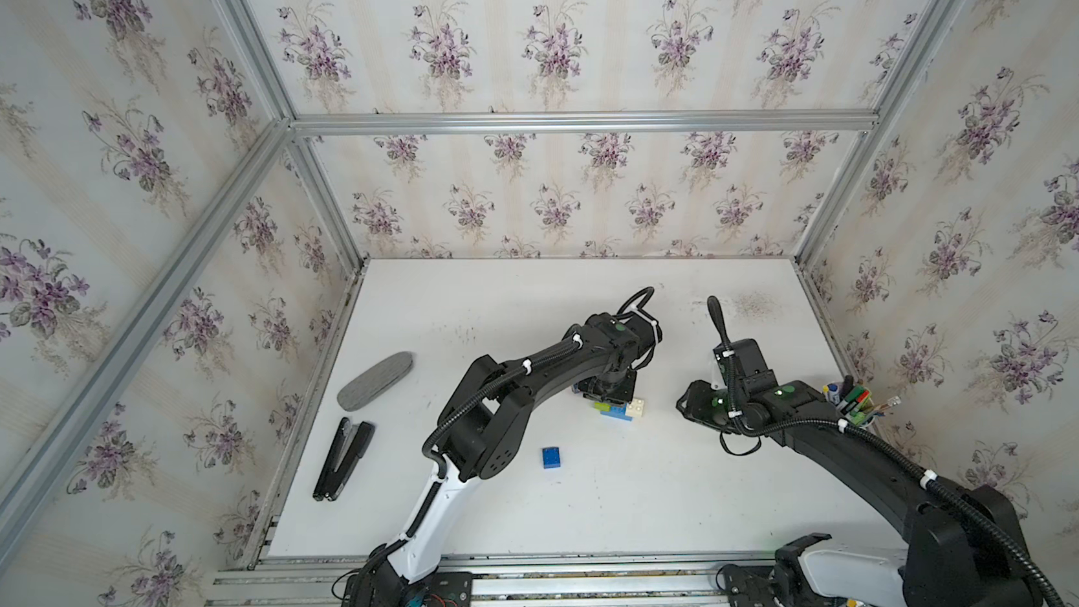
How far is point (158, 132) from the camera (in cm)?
67.0
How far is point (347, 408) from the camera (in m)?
0.930
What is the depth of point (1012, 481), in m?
0.718
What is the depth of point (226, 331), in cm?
80.5
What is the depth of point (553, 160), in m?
1.062
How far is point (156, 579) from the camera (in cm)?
66.0
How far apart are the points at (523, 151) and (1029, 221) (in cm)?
88.0
